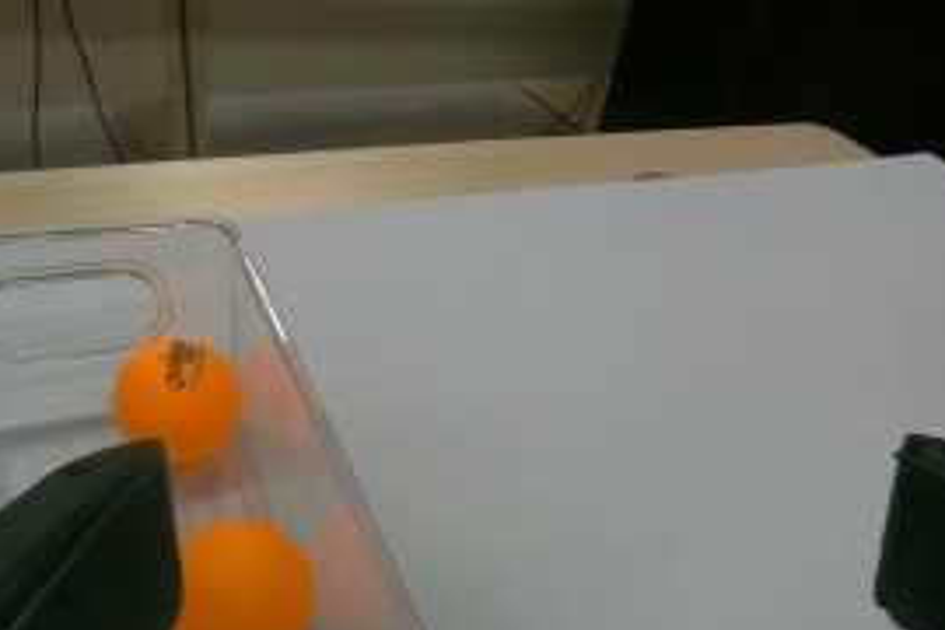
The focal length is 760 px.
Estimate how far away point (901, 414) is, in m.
0.344
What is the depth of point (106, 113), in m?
1.468
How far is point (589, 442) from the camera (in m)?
0.293
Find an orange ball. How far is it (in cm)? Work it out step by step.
Position in the image: (176, 390)
Endpoints: (125, 368), (235, 428)
Span in the image = sqrt((235 - 125)**2 + (428 - 368)**2) = 125 px
True span ~ 3.8 cm
Depth = focal length * true span / span in the image = 760 * 3.8 / 125 = 23.1 cm
